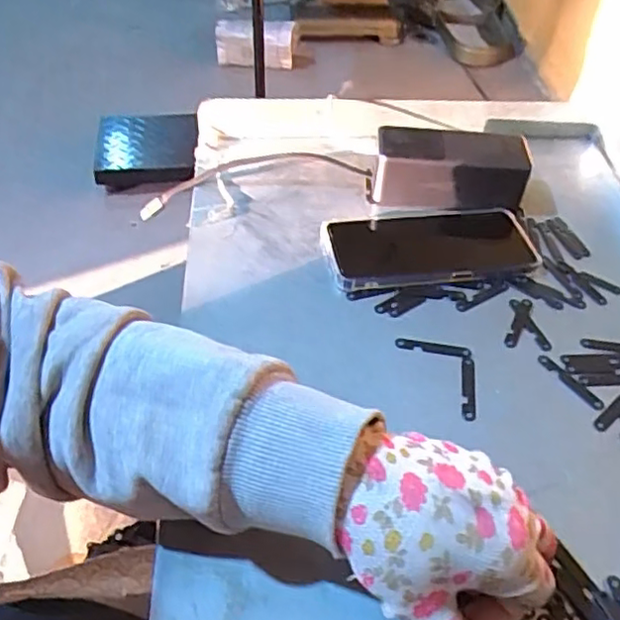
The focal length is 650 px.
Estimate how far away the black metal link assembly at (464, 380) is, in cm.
44.0
